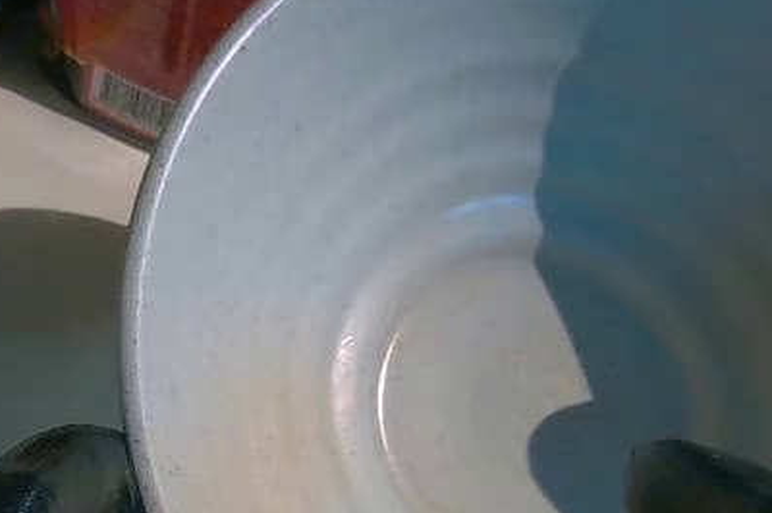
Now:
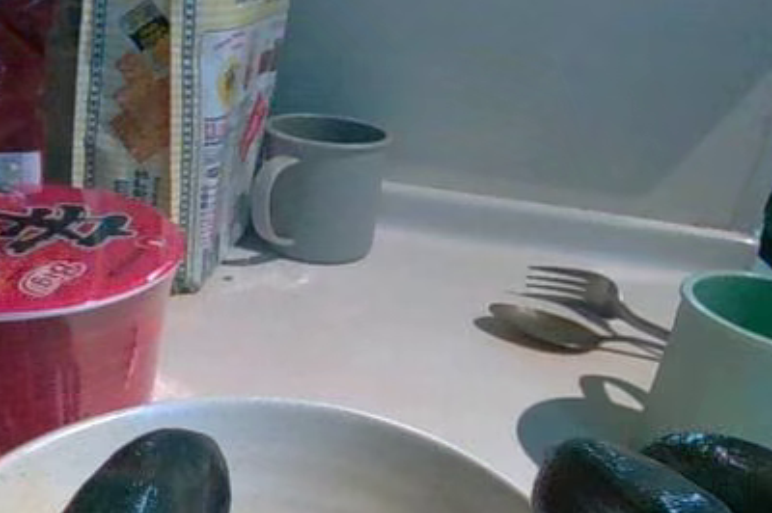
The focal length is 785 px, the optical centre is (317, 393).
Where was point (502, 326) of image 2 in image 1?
hidden
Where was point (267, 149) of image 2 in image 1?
out of view
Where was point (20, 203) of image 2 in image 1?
out of view
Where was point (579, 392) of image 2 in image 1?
hidden
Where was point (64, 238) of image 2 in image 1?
out of view
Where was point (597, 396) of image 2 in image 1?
hidden
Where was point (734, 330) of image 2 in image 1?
out of view
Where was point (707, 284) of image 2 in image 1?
out of view
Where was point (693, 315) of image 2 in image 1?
out of view
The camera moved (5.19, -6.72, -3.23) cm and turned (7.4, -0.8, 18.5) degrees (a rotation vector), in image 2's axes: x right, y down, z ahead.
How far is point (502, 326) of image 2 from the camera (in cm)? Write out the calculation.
Same point in image 1: hidden, so can't triangulate
Depth ≈ 46.8 cm
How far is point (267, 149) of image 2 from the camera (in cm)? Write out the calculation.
Same point in image 1: out of view, so can't triangulate
Depth ≈ 50.2 cm
